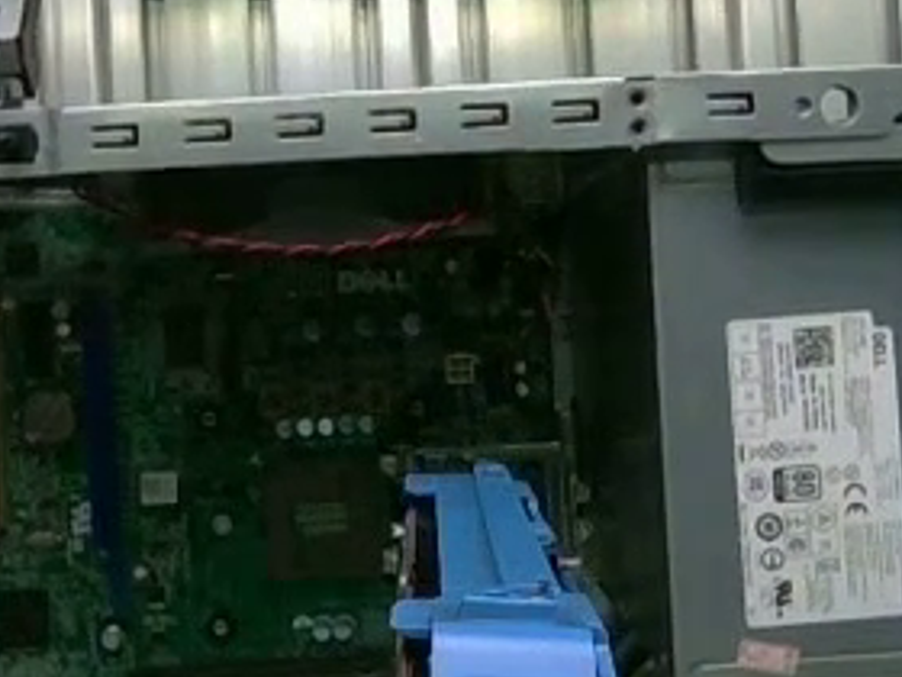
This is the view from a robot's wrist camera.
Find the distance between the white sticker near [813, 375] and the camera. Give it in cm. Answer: I'd say 32 cm.
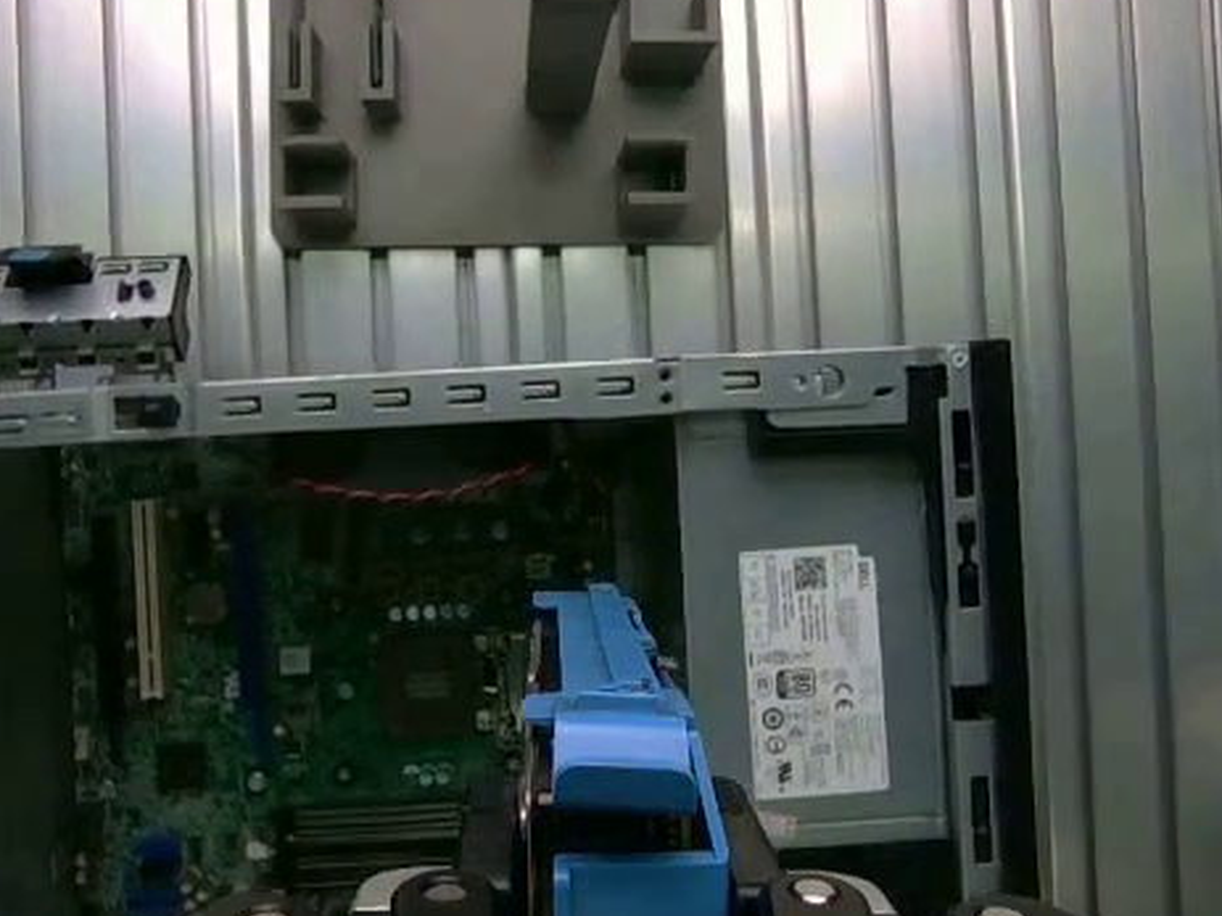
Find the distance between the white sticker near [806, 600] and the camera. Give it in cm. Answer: I'd say 33 cm.
